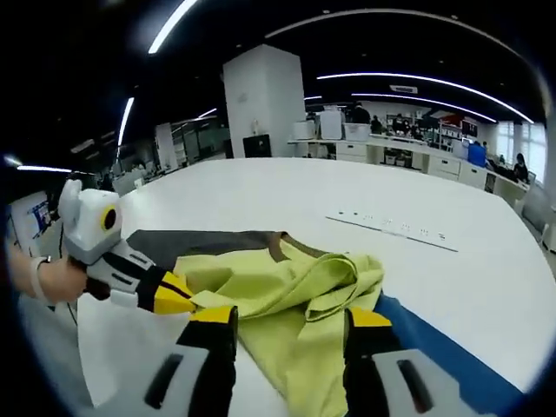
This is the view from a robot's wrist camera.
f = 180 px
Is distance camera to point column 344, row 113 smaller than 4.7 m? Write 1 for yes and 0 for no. 1
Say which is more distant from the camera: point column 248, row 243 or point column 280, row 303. Point column 248, row 243, by depth.
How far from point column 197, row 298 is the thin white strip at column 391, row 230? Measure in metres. About 0.330 m, straight-line.
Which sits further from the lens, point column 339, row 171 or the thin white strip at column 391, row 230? Point column 339, row 171, by depth.
